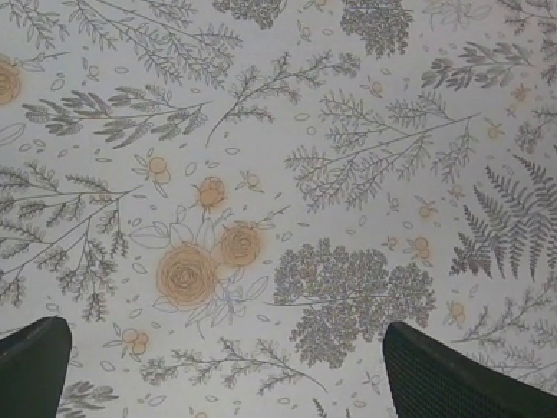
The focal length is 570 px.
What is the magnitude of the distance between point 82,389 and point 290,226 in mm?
171

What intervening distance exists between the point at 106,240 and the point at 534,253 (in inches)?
13.32

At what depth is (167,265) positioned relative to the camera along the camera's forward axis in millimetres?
349

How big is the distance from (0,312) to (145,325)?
3.37 inches

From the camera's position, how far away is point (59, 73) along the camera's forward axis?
1.088 feet

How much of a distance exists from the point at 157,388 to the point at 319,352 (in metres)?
0.12

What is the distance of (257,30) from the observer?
0.38 metres

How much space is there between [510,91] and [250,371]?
0.30 metres

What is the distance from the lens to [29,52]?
0.33m

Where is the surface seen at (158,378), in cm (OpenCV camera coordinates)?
(-7.6, 10.7, 34.2)

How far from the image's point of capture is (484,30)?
46.0 centimetres

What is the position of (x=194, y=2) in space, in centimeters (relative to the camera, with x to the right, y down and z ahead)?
(-5.4, -13.1, 36.8)

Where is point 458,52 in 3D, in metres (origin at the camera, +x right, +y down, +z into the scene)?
(0.134, -0.117, 0.449)

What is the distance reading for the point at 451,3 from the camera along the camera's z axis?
1.473 feet

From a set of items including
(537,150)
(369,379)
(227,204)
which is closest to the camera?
(227,204)

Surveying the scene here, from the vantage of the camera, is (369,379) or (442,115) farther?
(442,115)

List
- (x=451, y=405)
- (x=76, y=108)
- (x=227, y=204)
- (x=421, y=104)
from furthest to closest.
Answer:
1. (x=421, y=104)
2. (x=227, y=204)
3. (x=76, y=108)
4. (x=451, y=405)

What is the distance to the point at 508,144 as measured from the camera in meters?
0.46

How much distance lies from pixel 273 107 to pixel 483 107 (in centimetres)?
17.5

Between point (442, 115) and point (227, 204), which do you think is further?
point (442, 115)

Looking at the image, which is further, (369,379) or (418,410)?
(369,379)

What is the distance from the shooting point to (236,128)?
374mm

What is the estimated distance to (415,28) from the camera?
43.5 centimetres
